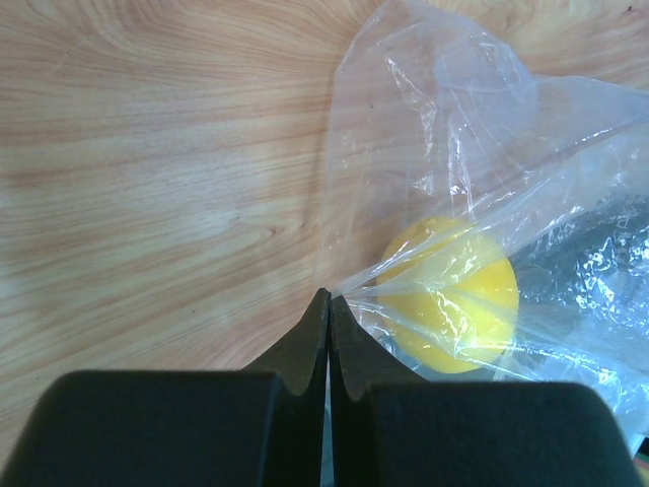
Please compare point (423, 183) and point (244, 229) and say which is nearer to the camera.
point (244, 229)
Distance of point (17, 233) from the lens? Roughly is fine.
roughly 113 millimetres
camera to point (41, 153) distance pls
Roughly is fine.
roughly 113 millimetres
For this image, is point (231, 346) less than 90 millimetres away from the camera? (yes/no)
no
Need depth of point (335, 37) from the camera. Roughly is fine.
roughly 165 millimetres
